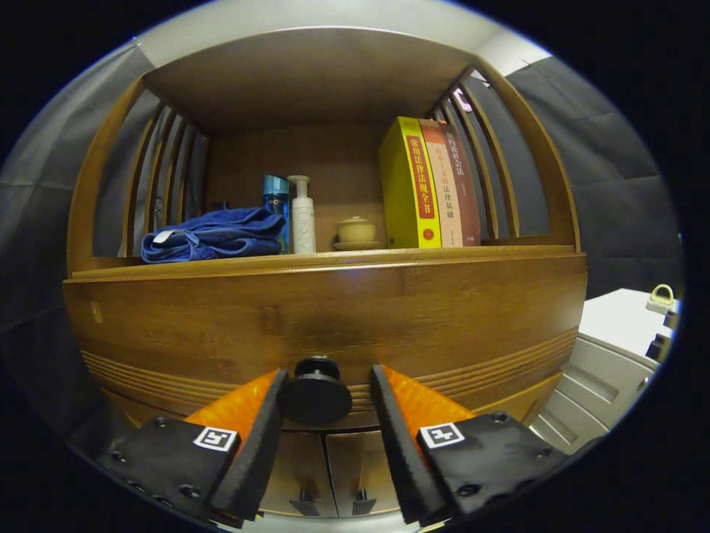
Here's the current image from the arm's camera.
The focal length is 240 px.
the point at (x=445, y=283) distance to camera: 0.154 meters
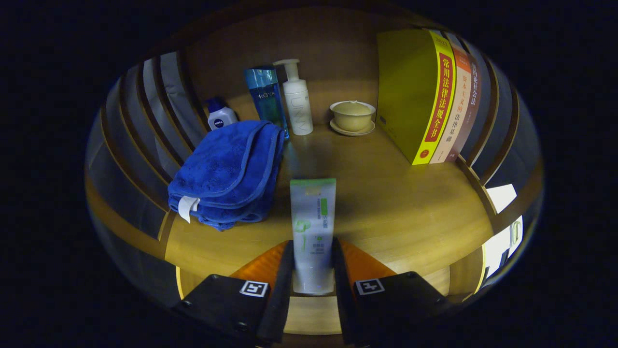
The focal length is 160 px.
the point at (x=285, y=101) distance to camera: 0.291 meters
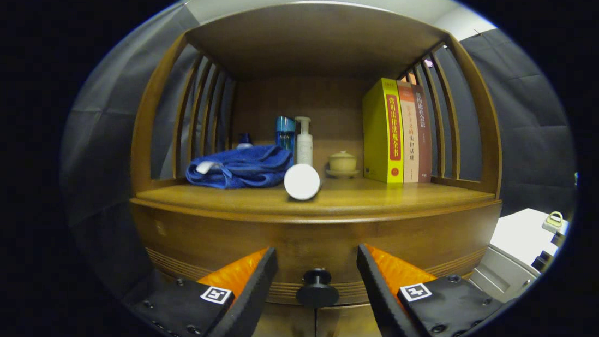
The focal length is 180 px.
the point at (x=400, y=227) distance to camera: 0.149 meters
